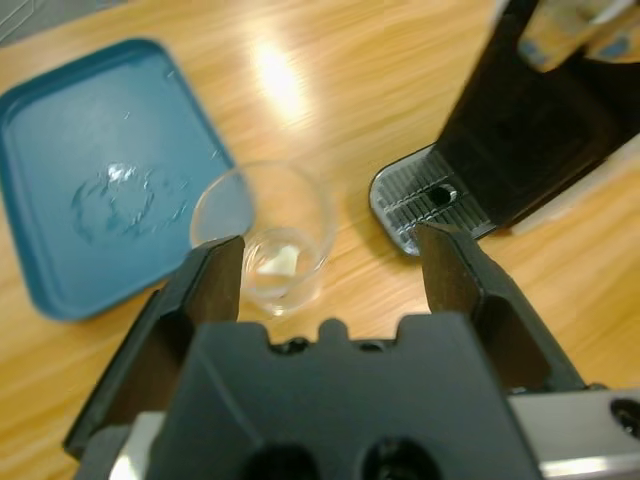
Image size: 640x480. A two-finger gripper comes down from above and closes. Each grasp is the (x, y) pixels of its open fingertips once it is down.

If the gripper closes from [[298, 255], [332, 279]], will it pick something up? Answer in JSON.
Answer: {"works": true}

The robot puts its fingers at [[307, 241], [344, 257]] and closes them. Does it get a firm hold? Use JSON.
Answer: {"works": true}

